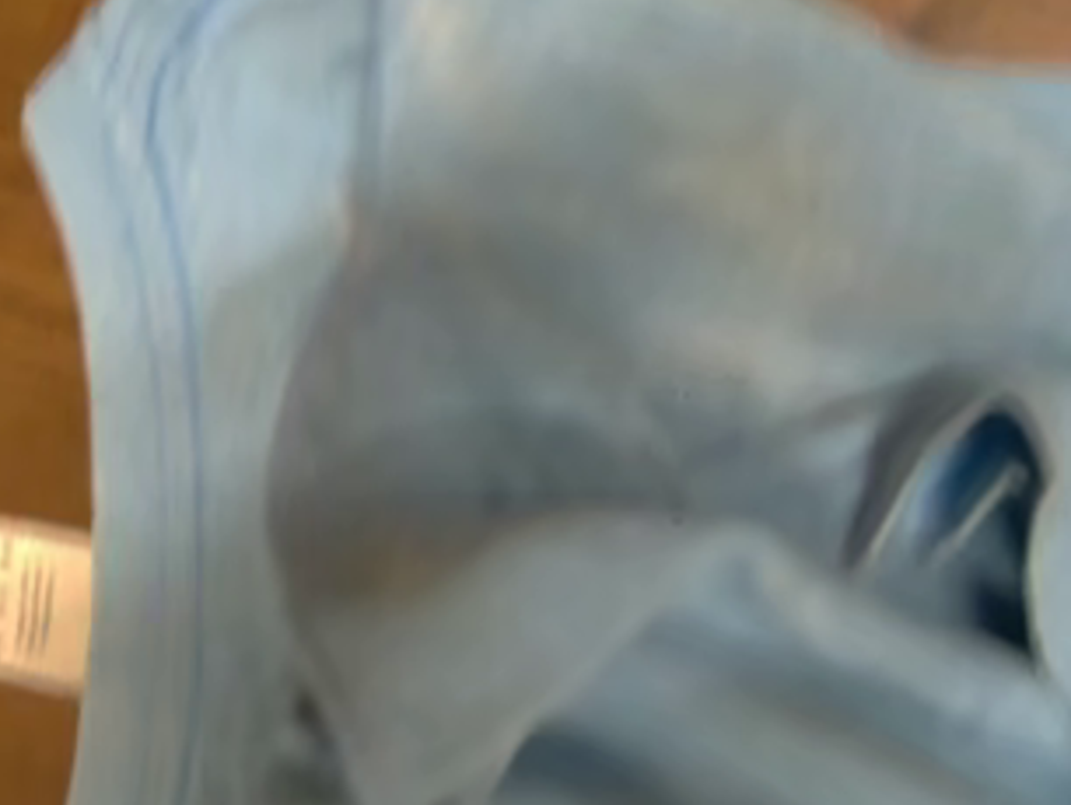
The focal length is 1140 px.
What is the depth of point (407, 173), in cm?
17.4
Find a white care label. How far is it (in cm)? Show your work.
Location: (33, 558)
Endpoints: (25, 685), (40, 524)
Size in pixels = √((40 − 25)² + (685 − 524)²) = 162 px
Real size ≈ 2.9 cm
Depth = focal length × real size / size in pixels = 1140 × 2.9 / 162 = 20.4 cm
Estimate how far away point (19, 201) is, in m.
0.195
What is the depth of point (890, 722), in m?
0.166
